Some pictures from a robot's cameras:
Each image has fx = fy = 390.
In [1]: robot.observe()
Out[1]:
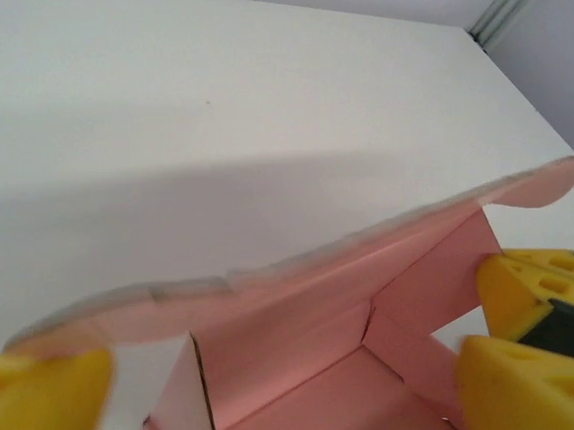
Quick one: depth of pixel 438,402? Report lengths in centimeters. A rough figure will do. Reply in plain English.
The picture puts pixel 438,402 at a depth of 24 centimetres.

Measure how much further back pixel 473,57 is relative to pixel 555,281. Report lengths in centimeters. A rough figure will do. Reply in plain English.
With pixel 555,281 set to zero depth, pixel 473,57 sits at 47 centimetres.

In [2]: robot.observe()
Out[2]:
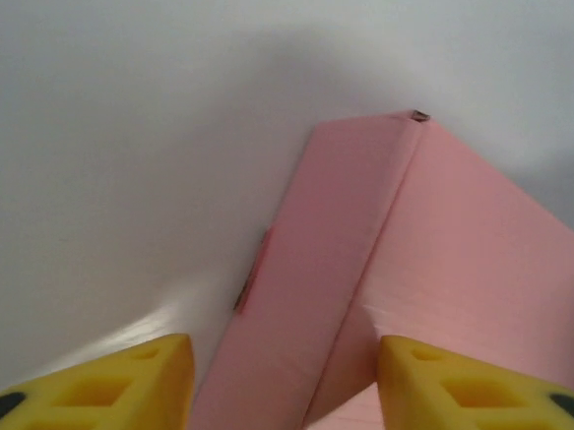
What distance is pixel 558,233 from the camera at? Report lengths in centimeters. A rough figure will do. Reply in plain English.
From the viewpoint of this photo, pixel 558,233 is 13 centimetres away.

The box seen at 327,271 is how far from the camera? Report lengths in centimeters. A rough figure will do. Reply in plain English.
The depth of the box seen at 327,271 is 10 centimetres.

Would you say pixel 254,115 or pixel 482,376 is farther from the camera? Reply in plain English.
Of pixel 254,115 and pixel 482,376, the one sitting further away is pixel 254,115.

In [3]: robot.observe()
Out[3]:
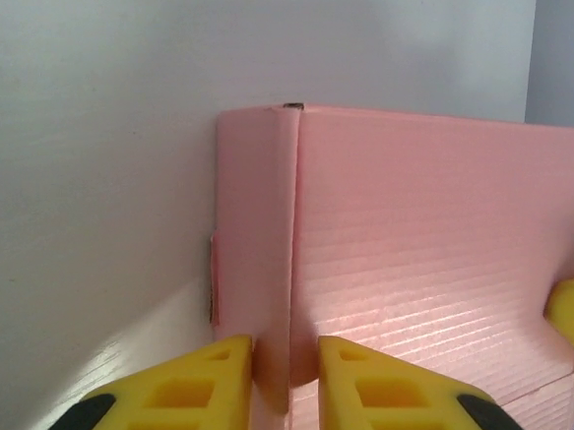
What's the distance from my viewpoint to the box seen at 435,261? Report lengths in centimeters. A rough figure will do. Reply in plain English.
The picture puts the box seen at 435,261 at a depth of 12 centimetres.

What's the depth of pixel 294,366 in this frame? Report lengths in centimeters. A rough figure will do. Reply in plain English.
Pixel 294,366 is at a depth of 9 centimetres.

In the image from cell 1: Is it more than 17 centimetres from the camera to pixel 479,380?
no

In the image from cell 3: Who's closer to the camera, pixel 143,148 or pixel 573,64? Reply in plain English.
Comparing pixel 143,148 with pixel 573,64, the nearer to the camera is pixel 143,148.

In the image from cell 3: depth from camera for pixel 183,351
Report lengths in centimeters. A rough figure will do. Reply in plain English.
As far as I can tell, pixel 183,351 is 12 centimetres from the camera.

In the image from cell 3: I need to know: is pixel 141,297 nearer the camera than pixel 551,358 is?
yes

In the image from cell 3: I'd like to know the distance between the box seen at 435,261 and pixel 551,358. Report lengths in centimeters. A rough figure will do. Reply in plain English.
The box seen at 435,261 and pixel 551,358 sit about 10 centimetres from each other.

